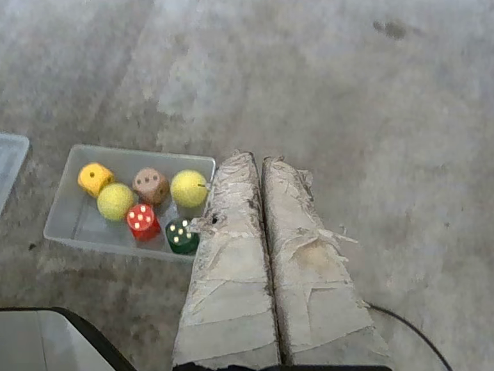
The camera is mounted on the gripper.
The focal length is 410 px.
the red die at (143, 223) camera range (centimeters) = 70.2
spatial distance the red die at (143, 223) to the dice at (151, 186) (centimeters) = 6.9
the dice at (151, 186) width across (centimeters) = 6.6
